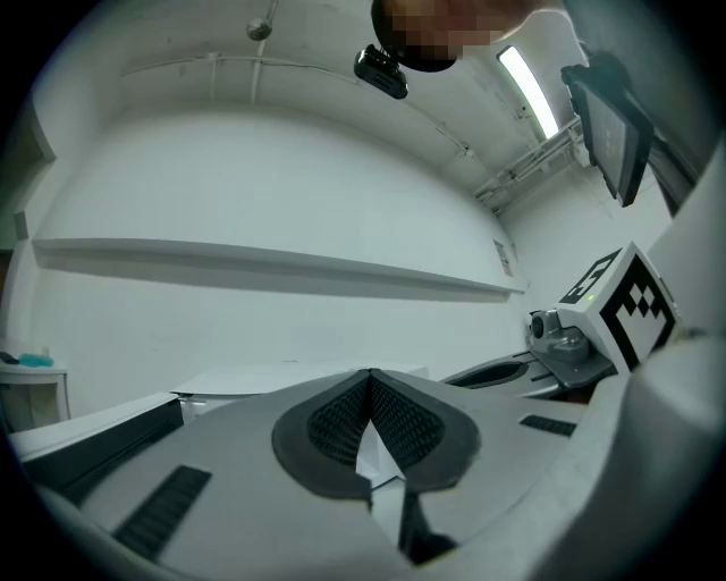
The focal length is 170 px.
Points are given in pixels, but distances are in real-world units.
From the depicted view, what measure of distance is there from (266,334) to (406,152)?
2131mm

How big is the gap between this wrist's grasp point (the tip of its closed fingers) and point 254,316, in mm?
762

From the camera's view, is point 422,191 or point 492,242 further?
point 492,242

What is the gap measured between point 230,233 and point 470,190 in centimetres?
282.2

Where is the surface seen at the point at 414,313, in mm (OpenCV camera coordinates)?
(321, 155, 1085)

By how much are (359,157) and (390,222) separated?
2.162ft

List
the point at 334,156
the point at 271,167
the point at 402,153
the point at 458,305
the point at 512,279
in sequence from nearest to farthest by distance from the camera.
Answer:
the point at 271,167 → the point at 334,156 → the point at 458,305 → the point at 402,153 → the point at 512,279

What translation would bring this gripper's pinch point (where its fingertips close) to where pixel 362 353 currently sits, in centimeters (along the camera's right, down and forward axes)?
(-2.3, 27.6, 74.5)

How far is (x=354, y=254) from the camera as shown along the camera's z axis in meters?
0.848

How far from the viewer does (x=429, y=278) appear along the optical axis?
1165 millimetres

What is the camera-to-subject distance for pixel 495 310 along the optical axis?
1.626 metres

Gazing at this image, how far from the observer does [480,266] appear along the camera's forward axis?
1464 millimetres

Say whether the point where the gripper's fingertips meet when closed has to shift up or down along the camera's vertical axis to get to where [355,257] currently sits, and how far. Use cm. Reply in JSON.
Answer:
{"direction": "up", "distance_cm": 22.0}

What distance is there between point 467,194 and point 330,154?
6.521ft

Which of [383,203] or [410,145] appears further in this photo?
[410,145]

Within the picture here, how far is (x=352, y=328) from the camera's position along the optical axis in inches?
34.31

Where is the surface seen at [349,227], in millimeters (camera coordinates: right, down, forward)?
(-83, -339, 892)

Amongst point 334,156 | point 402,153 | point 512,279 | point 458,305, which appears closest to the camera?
point 334,156

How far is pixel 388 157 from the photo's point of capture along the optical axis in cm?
134.7

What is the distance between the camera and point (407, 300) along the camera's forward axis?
3.583 ft

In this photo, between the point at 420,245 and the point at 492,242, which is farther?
the point at 492,242

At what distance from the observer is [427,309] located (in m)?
1.149

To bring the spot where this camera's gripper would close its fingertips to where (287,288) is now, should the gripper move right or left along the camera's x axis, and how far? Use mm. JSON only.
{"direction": "left", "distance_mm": 382}

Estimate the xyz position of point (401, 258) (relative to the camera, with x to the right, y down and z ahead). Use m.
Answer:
(0.211, -0.189, 0.990)

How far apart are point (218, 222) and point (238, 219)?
9.2 centimetres

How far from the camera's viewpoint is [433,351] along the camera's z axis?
3.516ft

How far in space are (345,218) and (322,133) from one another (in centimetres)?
91.4
